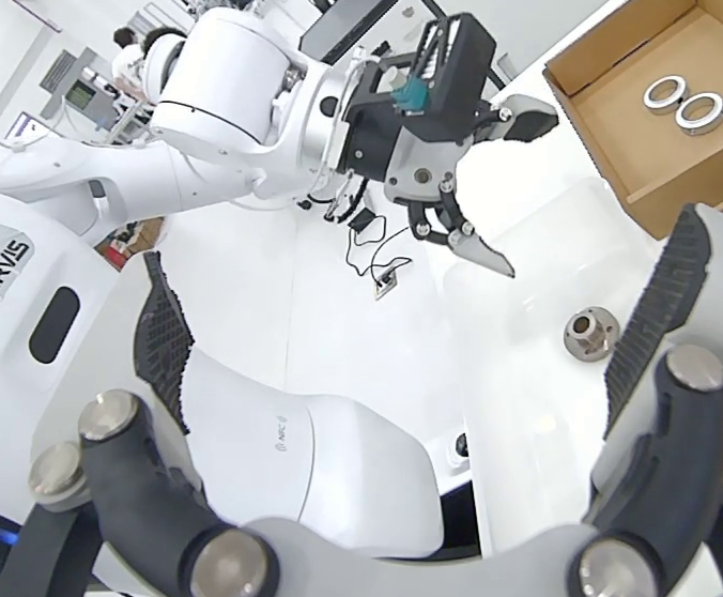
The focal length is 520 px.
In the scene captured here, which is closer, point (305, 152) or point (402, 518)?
point (305, 152)

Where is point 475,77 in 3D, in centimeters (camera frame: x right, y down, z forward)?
(5.8, -11.9, 26.2)

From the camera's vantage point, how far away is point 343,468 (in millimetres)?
552

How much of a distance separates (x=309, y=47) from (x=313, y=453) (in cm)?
88.1

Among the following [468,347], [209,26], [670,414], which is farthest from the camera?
[468,347]

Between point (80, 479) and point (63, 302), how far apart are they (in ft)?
1.262

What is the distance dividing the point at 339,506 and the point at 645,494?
1.648ft

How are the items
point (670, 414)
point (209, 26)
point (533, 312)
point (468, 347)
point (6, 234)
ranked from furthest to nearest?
1. point (468, 347)
2. point (533, 312)
3. point (6, 234)
4. point (209, 26)
5. point (670, 414)

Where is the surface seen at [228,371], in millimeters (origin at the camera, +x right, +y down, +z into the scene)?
(-141, 74, 571)

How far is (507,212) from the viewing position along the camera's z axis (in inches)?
27.40

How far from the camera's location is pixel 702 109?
0.502 meters

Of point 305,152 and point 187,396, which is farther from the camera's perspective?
point 187,396

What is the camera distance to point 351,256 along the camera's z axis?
274.0 cm

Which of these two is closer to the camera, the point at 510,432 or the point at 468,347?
the point at 510,432

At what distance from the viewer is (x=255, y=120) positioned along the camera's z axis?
13.81 inches

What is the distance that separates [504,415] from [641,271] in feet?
0.667

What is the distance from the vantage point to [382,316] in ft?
7.392

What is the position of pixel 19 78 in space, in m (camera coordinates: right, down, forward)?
(-3.710, -2.365, 5.647)

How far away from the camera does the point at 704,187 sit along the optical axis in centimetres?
42.9

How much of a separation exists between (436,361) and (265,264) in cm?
202.3

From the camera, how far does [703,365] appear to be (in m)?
0.070

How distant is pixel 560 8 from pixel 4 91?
6578mm

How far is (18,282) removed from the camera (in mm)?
391
